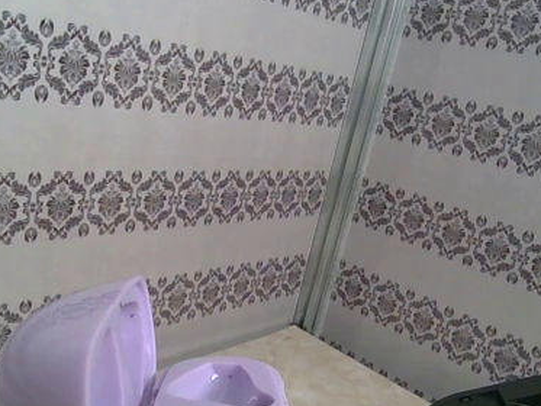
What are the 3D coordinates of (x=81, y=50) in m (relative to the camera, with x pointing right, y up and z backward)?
(-0.172, 0.139, -0.523)

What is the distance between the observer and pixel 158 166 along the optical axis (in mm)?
631

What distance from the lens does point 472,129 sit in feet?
2.538

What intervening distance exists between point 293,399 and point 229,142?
0.320 m

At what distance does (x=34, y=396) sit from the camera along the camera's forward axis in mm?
56

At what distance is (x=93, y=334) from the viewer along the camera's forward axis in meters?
0.062

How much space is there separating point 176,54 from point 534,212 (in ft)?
1.532

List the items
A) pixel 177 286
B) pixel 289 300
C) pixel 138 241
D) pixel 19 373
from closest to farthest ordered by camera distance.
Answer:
pixel 19 373
pixel 138 241
pixel 177 286
pixel 289 300

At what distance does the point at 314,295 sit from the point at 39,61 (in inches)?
22.47

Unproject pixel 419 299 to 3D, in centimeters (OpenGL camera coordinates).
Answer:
(21.2, -13.9, -82.7)

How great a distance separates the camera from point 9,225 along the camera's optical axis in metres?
0.514

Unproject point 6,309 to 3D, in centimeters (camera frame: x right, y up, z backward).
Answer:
(-26.0, -10.4, -53.3)

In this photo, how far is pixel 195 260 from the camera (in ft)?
2.360

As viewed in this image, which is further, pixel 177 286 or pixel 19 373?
pixel 177 286

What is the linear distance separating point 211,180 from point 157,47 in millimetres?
177

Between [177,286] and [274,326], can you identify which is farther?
[274,326]

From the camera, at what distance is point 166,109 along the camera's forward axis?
0.616 m

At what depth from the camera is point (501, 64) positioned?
29.52 inches

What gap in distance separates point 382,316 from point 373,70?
0.358 metres

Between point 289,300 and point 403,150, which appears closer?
point 403,150

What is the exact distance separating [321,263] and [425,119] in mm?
262

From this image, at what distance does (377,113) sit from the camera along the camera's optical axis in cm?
85.5

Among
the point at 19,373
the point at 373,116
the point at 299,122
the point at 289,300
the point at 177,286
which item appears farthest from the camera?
the point at 289,300
